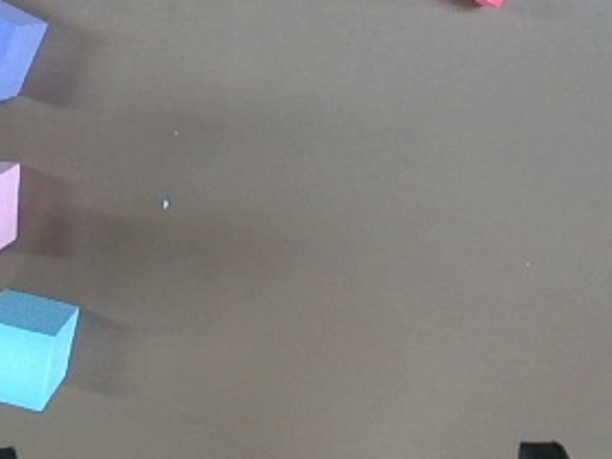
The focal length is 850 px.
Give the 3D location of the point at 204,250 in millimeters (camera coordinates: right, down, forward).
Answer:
(-77, 15, 651)

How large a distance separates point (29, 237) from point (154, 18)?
19.5 centimetres

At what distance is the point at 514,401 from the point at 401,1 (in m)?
0.322

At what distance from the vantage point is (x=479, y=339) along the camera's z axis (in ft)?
2.164

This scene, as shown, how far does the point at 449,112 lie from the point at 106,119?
25.3cm

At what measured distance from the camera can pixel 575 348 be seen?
658mm

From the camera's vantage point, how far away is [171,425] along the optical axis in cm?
69.2

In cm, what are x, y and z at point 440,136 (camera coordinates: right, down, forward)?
(9.9, -6.9, 61.7)

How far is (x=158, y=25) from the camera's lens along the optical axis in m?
0.605

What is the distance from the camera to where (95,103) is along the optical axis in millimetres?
624

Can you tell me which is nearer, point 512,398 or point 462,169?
point 462,169

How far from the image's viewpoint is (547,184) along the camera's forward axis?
0.623m

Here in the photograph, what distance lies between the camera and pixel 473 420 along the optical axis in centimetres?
67.9

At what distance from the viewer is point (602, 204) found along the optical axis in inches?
24.62

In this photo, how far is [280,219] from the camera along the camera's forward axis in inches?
25.22

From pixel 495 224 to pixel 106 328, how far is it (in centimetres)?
31.1

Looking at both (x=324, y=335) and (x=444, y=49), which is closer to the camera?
(x=444, y=49)

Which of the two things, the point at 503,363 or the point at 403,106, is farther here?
the point at 503,363

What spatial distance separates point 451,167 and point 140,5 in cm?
25.5

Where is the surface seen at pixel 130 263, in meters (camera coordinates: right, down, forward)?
(-0.134, 0.025, 0.657)

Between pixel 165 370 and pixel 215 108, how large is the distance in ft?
0.697
